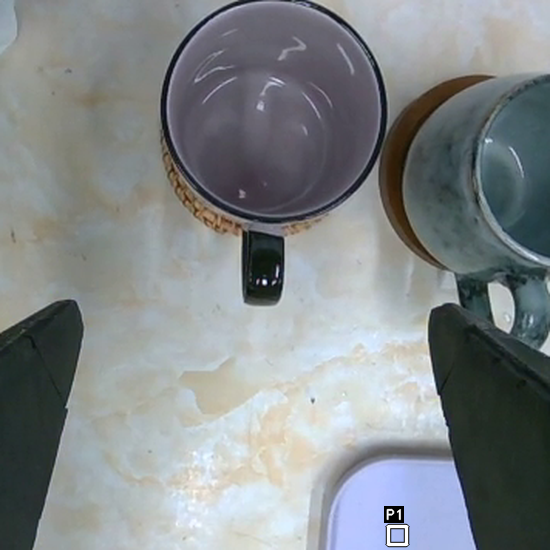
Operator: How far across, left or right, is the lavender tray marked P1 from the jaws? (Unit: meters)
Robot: Right: 0.079 meters
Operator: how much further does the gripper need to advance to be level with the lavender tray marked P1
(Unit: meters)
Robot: About 0.008 meters
